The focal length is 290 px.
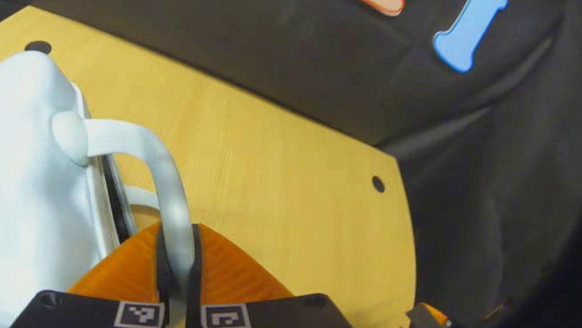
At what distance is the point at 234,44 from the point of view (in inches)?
19.32

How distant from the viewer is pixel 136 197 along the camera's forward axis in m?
0.297

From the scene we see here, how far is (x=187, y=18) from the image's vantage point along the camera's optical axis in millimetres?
427

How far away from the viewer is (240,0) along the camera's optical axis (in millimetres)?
406

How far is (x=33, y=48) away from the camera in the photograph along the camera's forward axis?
0.310 meters

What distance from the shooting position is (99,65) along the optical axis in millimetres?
395

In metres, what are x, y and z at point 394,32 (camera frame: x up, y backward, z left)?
(0.279, -0.502, -0.240)

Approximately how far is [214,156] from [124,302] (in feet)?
1.325

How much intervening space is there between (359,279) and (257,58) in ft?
1.745

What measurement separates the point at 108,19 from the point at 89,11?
5.0 cm

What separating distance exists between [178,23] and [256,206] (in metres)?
0.404

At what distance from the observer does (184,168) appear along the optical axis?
0.407 meters

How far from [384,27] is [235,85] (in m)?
0.358

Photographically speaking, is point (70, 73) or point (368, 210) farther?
point (368, 210)

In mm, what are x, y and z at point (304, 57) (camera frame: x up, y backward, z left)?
(235, -534, -37)

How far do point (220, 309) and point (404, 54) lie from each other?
0.627 m

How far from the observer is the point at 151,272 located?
92mm

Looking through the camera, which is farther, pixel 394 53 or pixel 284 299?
pixel 394 53

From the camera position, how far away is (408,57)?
55.4 centimetres

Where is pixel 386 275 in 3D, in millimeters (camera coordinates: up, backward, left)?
(-273, -547, -229)
